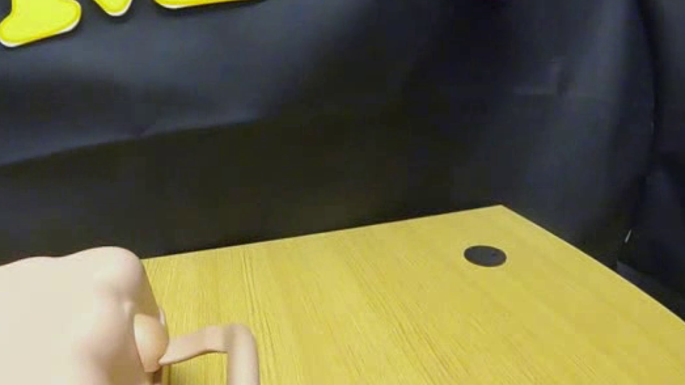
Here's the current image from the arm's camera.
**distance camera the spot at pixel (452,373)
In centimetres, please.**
29.0 cm.

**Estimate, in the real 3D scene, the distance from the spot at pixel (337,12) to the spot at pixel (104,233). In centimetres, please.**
41.1 cm.

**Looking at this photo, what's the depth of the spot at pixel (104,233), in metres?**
0.441 m.

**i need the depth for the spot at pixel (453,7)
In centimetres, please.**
48.0 cm.

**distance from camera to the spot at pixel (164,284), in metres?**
0.416 m.

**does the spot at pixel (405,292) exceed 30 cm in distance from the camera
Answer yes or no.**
Yes.

